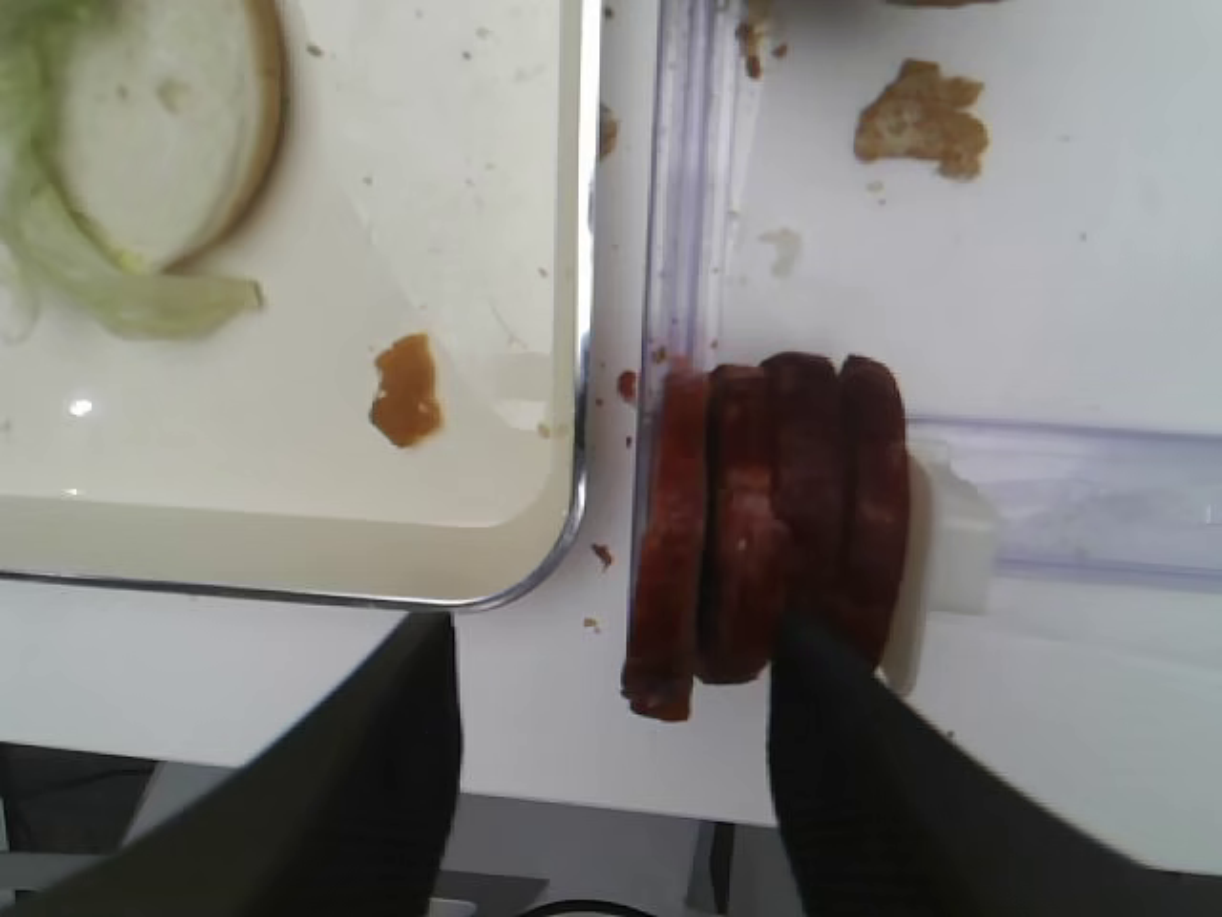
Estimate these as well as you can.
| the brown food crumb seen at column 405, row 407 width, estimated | 0.5 inches |
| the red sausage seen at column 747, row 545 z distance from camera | 6.0 inches |
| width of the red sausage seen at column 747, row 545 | 0.5 inches |
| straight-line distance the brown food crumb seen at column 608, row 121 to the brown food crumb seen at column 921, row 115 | 2.5 inches |
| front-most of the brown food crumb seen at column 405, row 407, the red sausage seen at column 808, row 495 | the red sausage |
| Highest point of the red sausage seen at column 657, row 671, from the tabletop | 2.7 inches |
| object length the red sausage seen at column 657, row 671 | 2.3 inches |
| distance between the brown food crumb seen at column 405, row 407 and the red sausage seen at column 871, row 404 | 4.2 inches |
